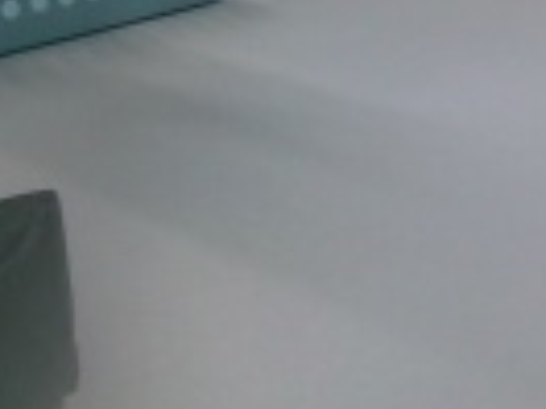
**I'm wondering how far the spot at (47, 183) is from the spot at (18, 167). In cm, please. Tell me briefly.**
Looks like 2.0 centimetres.

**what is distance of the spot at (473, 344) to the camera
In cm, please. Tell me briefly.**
Roughly 24.8 centimetres from the viewpoint.

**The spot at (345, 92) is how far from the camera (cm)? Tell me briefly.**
About 40.9 centimetres.

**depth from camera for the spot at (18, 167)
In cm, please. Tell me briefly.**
Its depth is about 36.2 centimetres.

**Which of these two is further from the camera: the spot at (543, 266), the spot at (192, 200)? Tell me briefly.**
That's the spot at (192, 200).

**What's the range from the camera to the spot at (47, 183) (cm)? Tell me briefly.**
It's roughly 35.0 centimetres from the lens.

